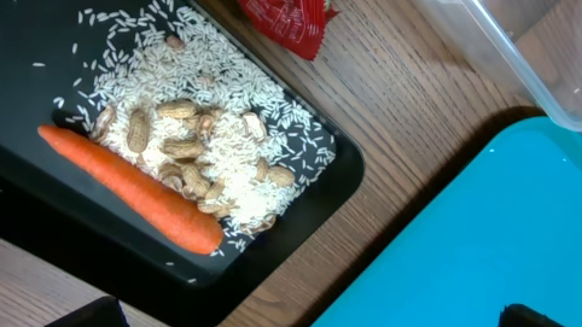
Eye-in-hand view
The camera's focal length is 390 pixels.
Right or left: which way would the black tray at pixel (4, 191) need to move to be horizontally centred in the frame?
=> Right
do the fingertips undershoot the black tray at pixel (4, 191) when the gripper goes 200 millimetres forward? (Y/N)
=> N
